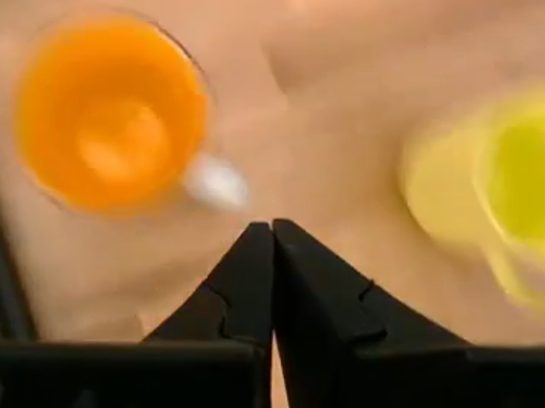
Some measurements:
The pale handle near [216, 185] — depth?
233 mm.

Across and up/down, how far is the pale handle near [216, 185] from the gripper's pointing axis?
Left: 9 mm, down: 38 mm.

